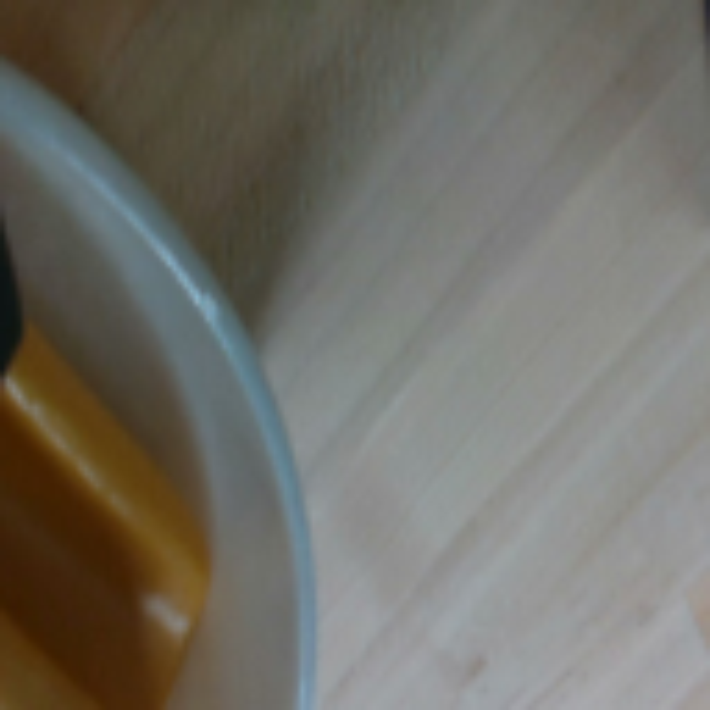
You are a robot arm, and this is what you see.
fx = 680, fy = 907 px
Give the depth of the point at 463,574 relative to the camera. (Unit: cm) Digits only.
17.3

camera to the point at 124,368 distance pls
(Unit: cm) Digits only.
12.4

What depth does the camera see the point at 463,169 at? (Unit: cm) Digits only.
13.0

I want to know how far the point at 341,357 is from the camera. (Unit: cm) Digits only.
13.9

